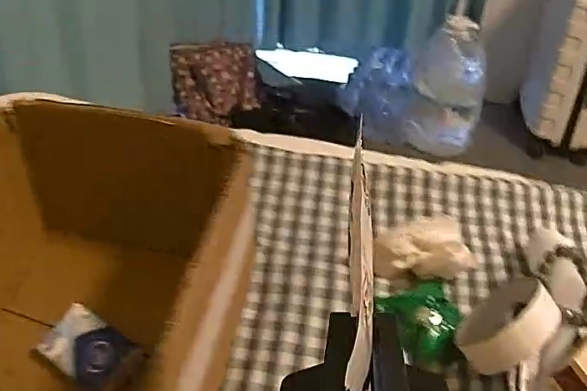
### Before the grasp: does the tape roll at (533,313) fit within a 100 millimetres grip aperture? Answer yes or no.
yes

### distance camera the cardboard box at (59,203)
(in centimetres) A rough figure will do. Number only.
39

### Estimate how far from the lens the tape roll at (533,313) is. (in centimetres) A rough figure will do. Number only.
32

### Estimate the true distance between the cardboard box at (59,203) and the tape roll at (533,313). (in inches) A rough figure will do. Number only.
15

